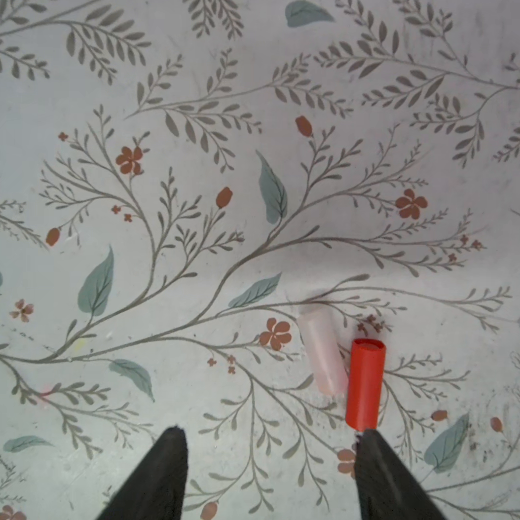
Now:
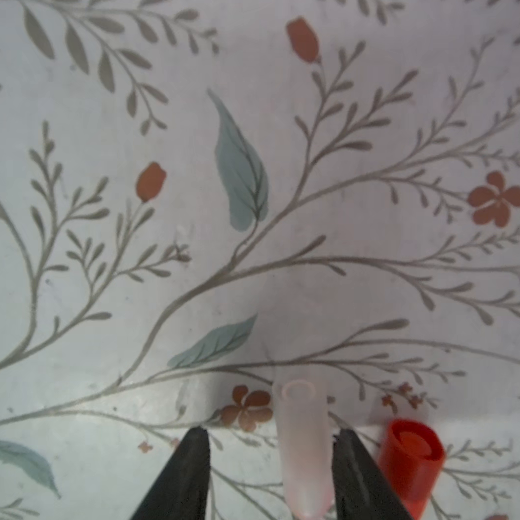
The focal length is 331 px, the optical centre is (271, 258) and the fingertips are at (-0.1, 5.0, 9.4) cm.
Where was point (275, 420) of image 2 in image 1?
[293, 341]
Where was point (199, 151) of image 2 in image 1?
[250, 181]
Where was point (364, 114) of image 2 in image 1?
[336, 161]
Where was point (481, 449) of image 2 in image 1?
[422, 360]
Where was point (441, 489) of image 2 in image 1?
[401, 390]
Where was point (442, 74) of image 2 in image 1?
[375, 141]
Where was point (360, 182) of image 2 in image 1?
[336, 196]
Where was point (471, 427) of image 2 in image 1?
[415, 345]
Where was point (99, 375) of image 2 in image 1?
[187, 312]
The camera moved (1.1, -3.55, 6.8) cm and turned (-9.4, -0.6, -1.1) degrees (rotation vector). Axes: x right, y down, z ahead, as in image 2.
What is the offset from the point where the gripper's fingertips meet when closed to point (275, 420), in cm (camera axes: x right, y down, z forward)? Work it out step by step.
In image 1: (293, 341)
Lens distortion: small
Without the rotation = (293, 341) rotated by (9.4, 0.6, 1.1) degrees = (295, 286)
Shift in y = 286 - 420 = -134 px
Pixels from centre = 286 - 258 = 28 px
Depth = (focal length * move down - pixels from centre * move ahead) / shift = (331 * (-3.55) - 28 * 6.8) / (-134) = (-1175.05 - 190.4) / (-134) = -1365.45 / (-134) = 10.2 cm
Right of the camera ≈ 0.1 cm
Down from the camera ≈ 4.7 cm
From the fingertips = (right, down, depth) - fingertips = (0.1, 4.7, 10.2) - (-0.1, 5.0, 9.4) = (0.2, -0.3, 0.8) cm
If I closed now, would that point be between the fingertips? maybe
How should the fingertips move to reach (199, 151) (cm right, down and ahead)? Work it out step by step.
In image 1: (250, 181)
Lens distortion: small
Without the rotation = (250, 181) rotated by (9.4, 0.6, 1.1) degrees = (255, 121)
Shift in x = 255 - 199 = 56 px
Pixels from centre = 255 - 271 = -16 px
Depth = (focal length * move right - pixels from centre * move ahead) / shift = (331 * 1.1 - (-16) * 6.8) / 56 = (364.1 - (-108.8)) / 56 = 472.9 / 56 = 8.4 cm
Right of the camera = (x - centre x) * depth / focal length = (199 - 271) * 8.4 / 331 = -1.8 cm
Down from the camera = (y - centre y) * depth / focal length = (151 - 258) * 8.4 / 331 = -2.7 cm
From the fingertips = (right, down, depth) - fingertips = (-1.8, -2.7, 8.4) - (-0.1, 5.0, 9.4) = (-1.7, -7.7, -1.0) cm
If I closed now, would that point be between the fingertips? no
